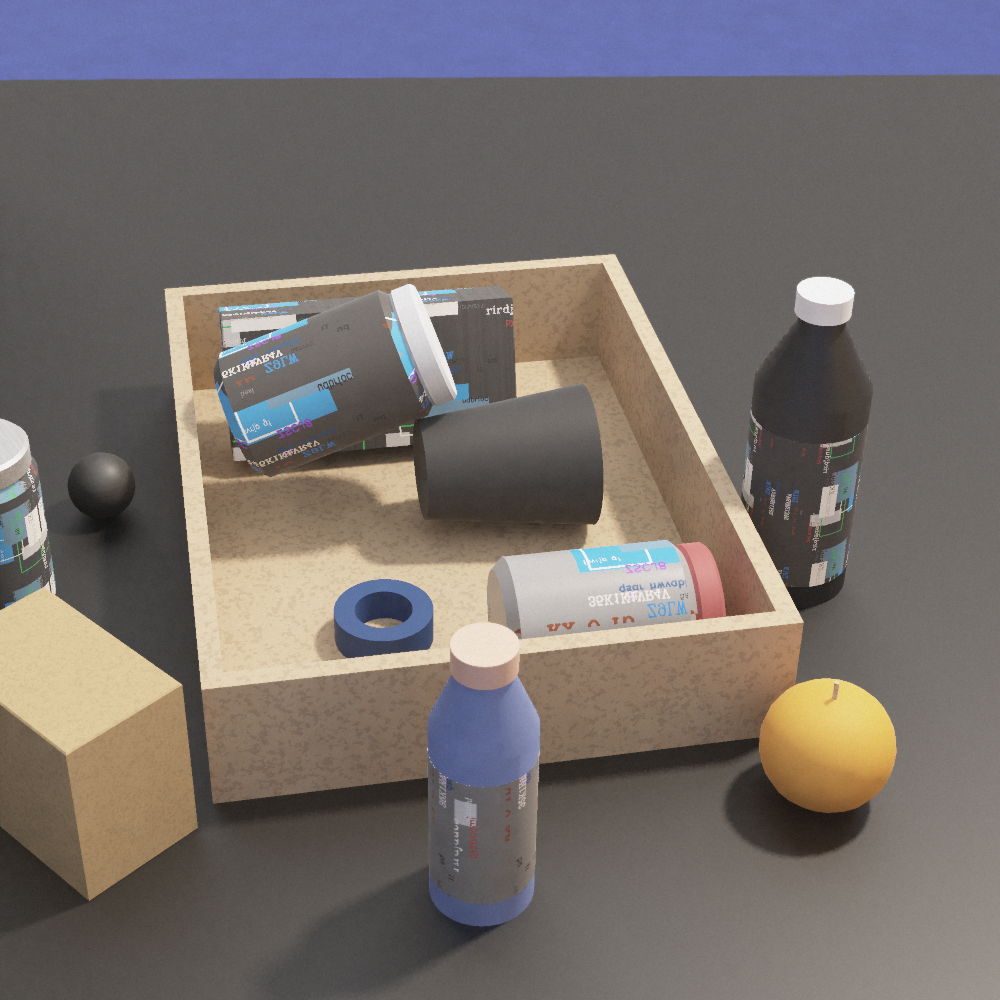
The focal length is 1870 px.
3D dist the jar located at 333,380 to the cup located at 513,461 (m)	0.113
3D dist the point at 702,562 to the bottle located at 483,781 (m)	0.218
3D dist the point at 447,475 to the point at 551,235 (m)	0.426
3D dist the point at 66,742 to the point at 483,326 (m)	0.433
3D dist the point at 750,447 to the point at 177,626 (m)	0.335
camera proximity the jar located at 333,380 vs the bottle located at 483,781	bottle
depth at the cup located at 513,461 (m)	1.069
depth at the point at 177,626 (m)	1.046
